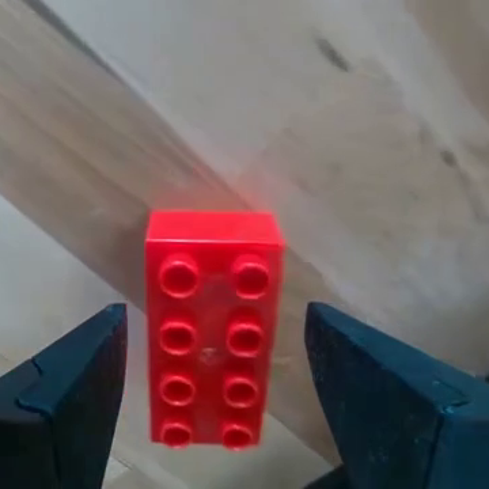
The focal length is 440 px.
The three-part move needed to put the fingertips on the red block is 0.3 cm left, 0.5 cm down and 0.3 cm back.
